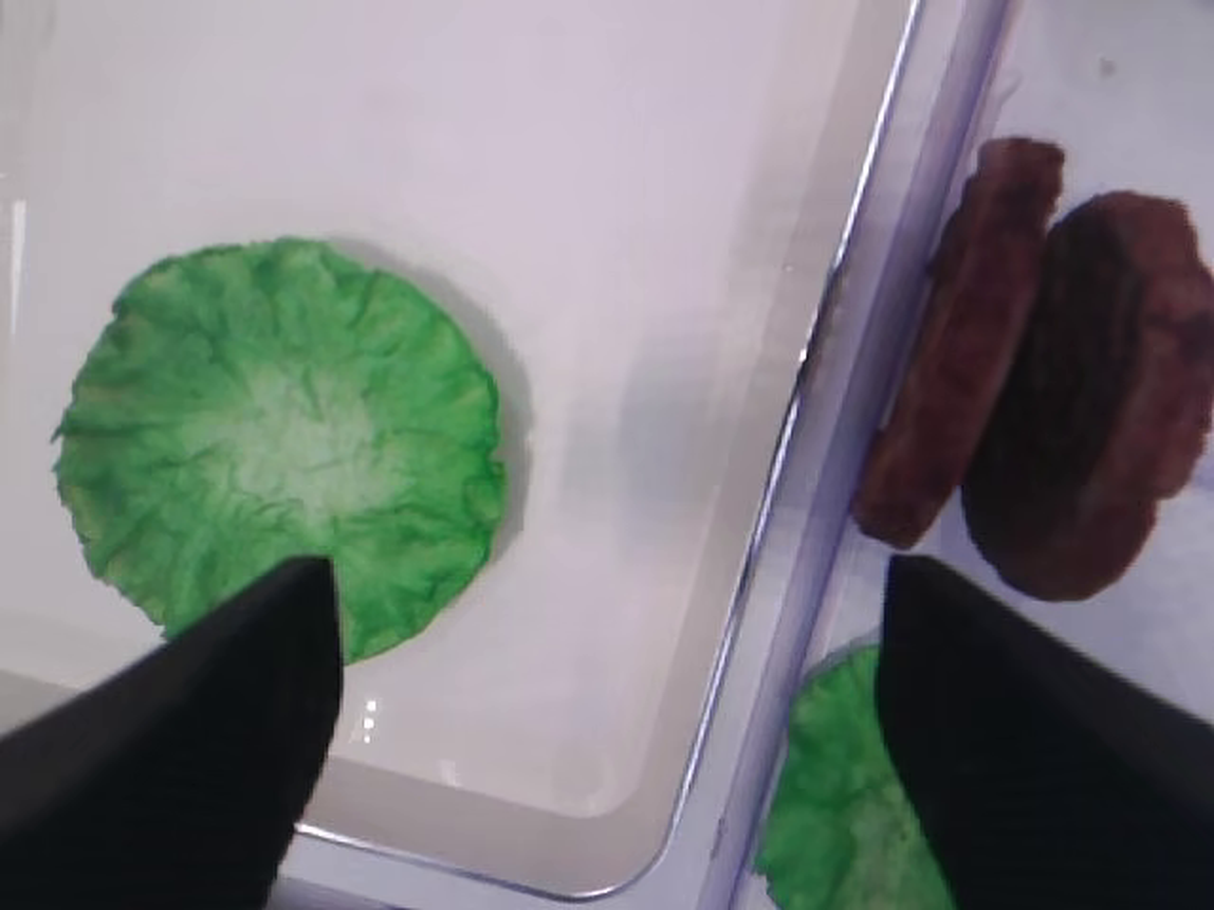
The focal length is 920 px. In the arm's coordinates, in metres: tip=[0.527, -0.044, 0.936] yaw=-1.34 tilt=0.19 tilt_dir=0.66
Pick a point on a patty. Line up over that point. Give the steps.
Patty: pixel (1097, 427)
Where the gripper would land: (648, 408)
Gap right in the image ≈ 0.087 m
Gap up in the image ≈ 0.015 m (measured in the arm's xy plane; from this camera angle, the point appears below the landing spot)
Image right, in the arm's axes = (cos(yaw), sin(yaw)) = (cos(-1.34), sin(-1.34)) = (0.229, -0.973)
Image up, in the arm's axes = (-sin(yaw), cos(yaw)) = (0.973, 0.229)
Move = gap right · image right + gap up · image up = 0.087 · (0.229, -0.973) + 0.015 · (0.973, 0.229) = (0.035, -0.081) m
Target = tip + move = (0.527, -0.044) + (0.035, -0.081) = (0.562, -0.125) m
Distance to move = √(0.035² + (-0.081)²) = 0.088 m
Already lined up (within 0.02 m)? 0.088 ≥ 0.02, so no
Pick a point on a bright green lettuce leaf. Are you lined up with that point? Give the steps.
Bright green lettuce leaf: pixel (279, 402)
Where the gripper would land: (648, 408)
Gap right in the image ≈ -0.101 m
Gap up in the image ≈ 0.002 m
Image right, in the arm's axes = (cos(yaw), sin(yaw)) = (cos(-1.34), sin(-1.34)) = (0.229, -0.973)
Image up, in the arm's axes = (-sin(yaw), cos(yaw)) = (0.973, 0.229)
Move = gap right · image right + gap up · image up = -0.101 · (0.229, -0.973) + 0.002 · (0.973, 0.229) = (-0.021, 0.099) m
Target = tip + move = (0.527, -0.044) + (-0.021, 0.099) = (0.506, 0.055) m
Distance to move = √((-0.021)² + 0.099²) = 0.101 m
Lined up (within 0.02 m)? 0.101 ≥ 0.02, so no
